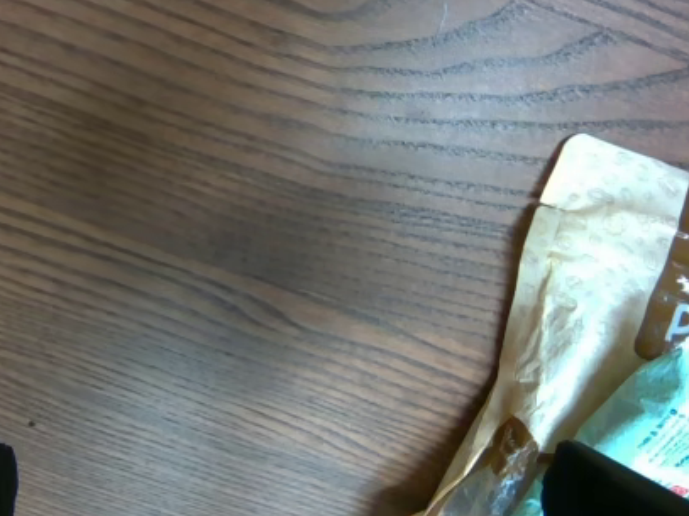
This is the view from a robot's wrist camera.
<question>distance from fingertips to the snack bag at pixel (662,263)?</question>
<answer>~169 mm.</answer>
